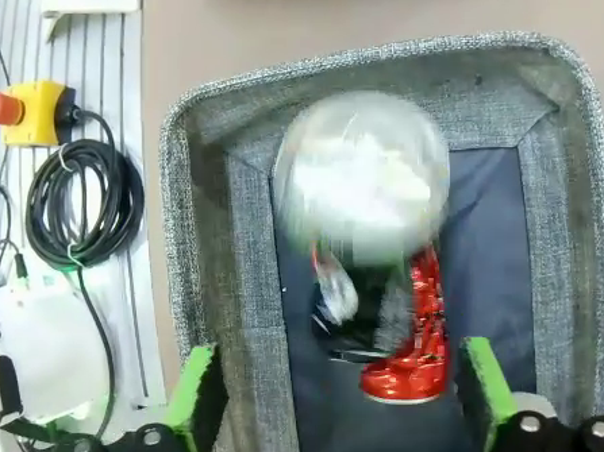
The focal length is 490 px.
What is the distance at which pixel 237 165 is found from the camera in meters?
0.315

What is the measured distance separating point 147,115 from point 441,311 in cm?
25.1

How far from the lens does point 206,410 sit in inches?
4.82

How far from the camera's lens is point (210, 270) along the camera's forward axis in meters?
0.288

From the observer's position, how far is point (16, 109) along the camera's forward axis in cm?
48.5

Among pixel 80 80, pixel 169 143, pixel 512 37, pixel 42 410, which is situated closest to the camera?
pixel 512 37

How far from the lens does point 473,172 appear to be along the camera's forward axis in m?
0.278

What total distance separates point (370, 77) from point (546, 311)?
0.170 meters

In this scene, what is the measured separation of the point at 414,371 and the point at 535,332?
8.2 cm

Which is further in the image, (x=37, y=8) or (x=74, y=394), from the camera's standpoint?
(x=37, y=8)

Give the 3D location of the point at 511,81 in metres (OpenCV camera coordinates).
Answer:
(0.117, -0.081, 0.247)

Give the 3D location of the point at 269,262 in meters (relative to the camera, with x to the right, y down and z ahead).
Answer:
(-0.021, 0.024, 0.316)

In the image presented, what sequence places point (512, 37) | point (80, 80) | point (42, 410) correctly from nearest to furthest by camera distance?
point (512, 37) < point (42, 410) < point (80, 80)

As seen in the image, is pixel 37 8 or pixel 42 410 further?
pixel 37 8

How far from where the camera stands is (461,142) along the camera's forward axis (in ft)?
0.908

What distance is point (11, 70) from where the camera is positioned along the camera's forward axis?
579 millimetres

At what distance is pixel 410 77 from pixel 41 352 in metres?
0.425

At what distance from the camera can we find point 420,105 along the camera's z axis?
10.91 inches

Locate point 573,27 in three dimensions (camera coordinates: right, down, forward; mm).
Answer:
(173, -128, 260)

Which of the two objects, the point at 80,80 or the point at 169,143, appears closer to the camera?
the point at 169,143

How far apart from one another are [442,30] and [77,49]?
0.462 metres

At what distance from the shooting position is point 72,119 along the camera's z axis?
1.710 feet

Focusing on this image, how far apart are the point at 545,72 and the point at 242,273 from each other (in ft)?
0.718
